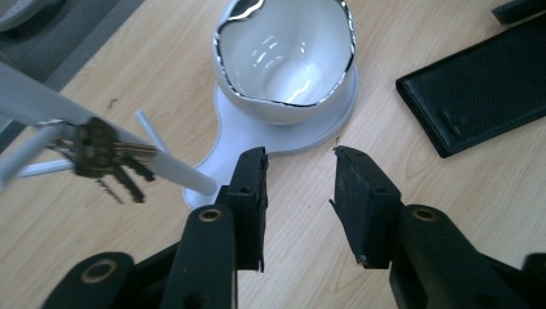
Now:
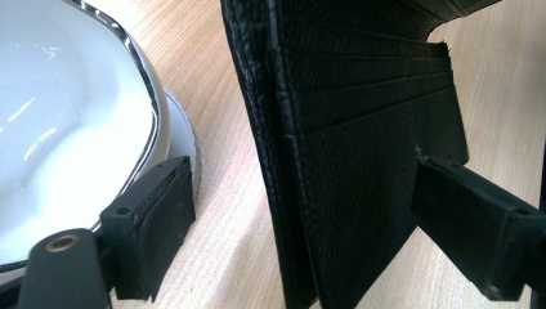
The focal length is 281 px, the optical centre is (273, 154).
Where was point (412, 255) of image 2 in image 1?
[504, 153]
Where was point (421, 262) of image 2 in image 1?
[511, 158]
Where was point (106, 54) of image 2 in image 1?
[319, 14]
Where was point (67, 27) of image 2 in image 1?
out of view
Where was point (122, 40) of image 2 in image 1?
[339, 2]
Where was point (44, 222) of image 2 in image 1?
hidden
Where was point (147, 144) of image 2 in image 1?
[349, 60]
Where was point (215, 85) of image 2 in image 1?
[368, 37]
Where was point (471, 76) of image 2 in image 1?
out of view
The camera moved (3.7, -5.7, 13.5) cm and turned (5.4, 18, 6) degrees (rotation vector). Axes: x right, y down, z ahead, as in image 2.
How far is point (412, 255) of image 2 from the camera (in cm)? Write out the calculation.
In image 1: (504, 153)
Lens distortion: small
Without the rotation = (504, 153) rotated by (-5.4, -18, -6) degrees = (384, 162)
Parallax in y = 162 − 255 = -93 px
Pixels from centre = 162 − 154 = 8 px
Depth = (focal length × move down − pixels from centre × move ahead) / parallax = (281 × (-5.7) − 8 × 13.5) / (-93) = (-1601.7 − 108) / (-93) = -1709.7 / (-93) = 18.4 cm
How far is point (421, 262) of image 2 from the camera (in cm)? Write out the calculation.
In image 1: (511, 158)
Lens distortion: small
Without the rotation = (511, 158) rotated by (-5.4, -18, -6) degrees = (389, 165)
Parallax in y = 165 − 262 = -97 px
Pixels from centre = 165 − 154 = 11 px
Depth = (focal length × move down − pixels from centre × move ahead) / parallax = (281 × (-5.7) − 11 × 13.5) / (-97) = (-1601.7 − 148.5) / (-97) = -1750.2 / (-97) = 18.0 cm
